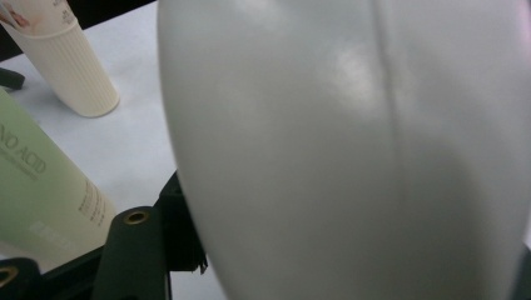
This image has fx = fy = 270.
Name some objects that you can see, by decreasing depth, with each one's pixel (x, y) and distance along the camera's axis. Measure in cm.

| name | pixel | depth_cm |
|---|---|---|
| white ribbed cup | [67, 60] | 29.3 |
| light green bottle | [51, 214] | 19.2 |

